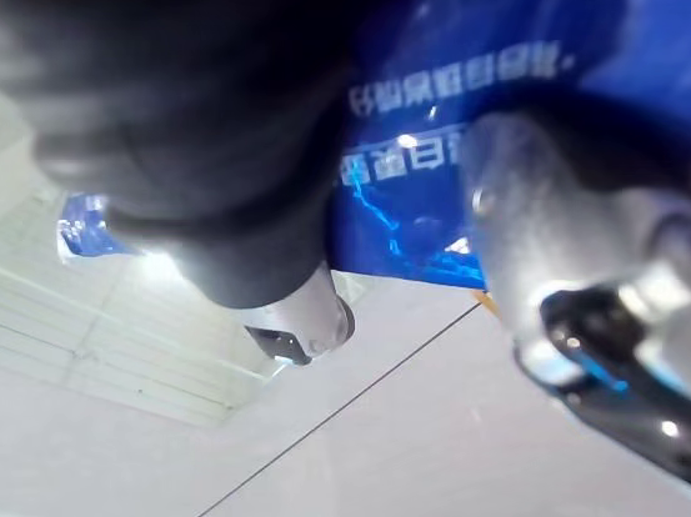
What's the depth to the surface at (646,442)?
6.4 cm

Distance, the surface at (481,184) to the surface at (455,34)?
3.3 cm

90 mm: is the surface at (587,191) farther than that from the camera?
no

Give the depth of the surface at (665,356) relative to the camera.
5.8 cm

